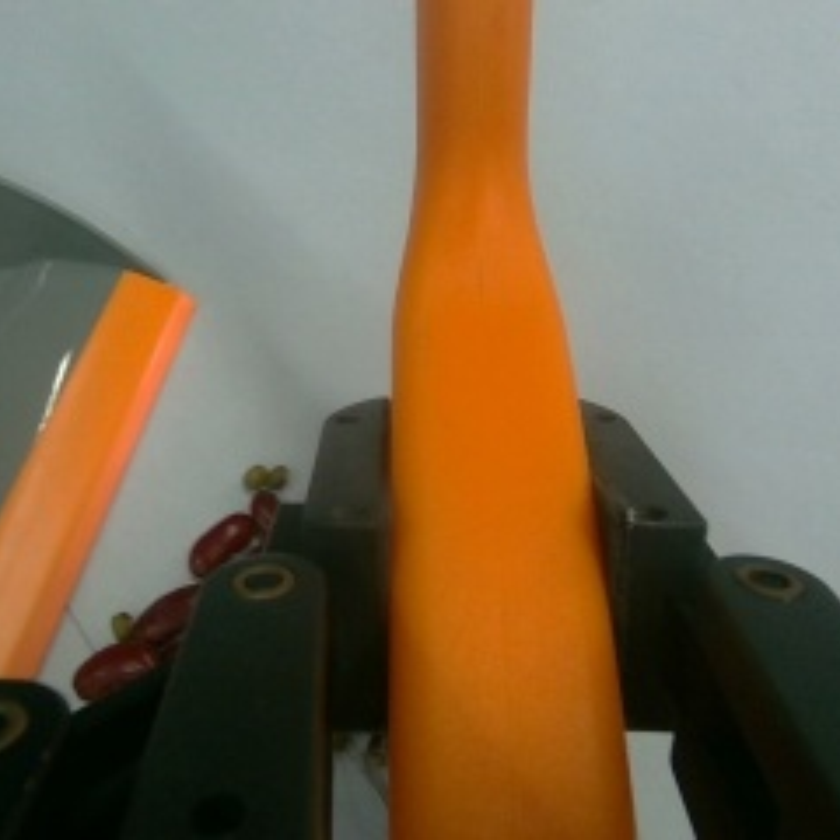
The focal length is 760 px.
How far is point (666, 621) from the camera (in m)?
0.08
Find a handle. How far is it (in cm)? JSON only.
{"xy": [491, 526], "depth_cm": 8.2}
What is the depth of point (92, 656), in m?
0.13
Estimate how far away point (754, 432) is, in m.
0.17
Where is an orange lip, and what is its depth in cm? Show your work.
Location: (54, 488)
Opposite edges: (3, 498), (94, 544)
Size in pixels = √((94 − 3)² + (544 − 498)²) = 102 px
Real size ≈ 1.9 cm
Distance from the camera = focal length × real size ÷ size in pixels = 760 × 1.9 ÷ 102 = 14.2 cm
